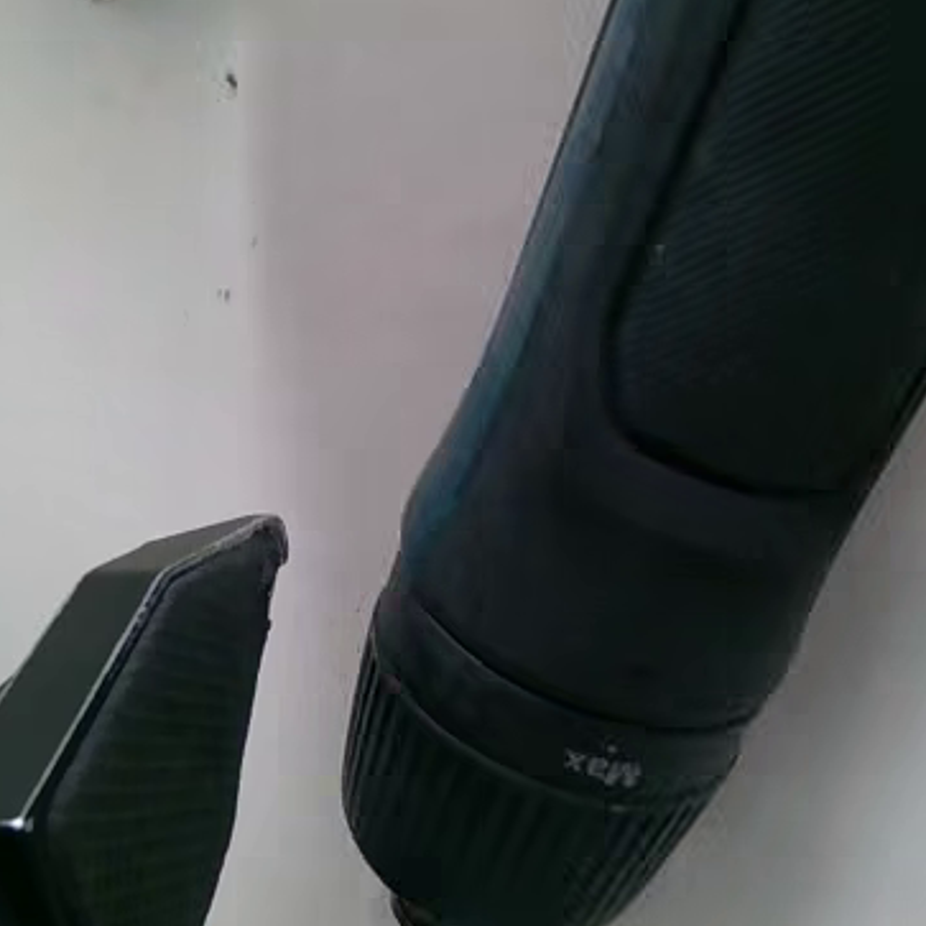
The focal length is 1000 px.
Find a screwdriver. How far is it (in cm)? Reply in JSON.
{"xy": [827, 113], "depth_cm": 6.8}
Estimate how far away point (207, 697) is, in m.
0.084
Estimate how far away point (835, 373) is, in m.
0.076
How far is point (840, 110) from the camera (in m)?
0.068
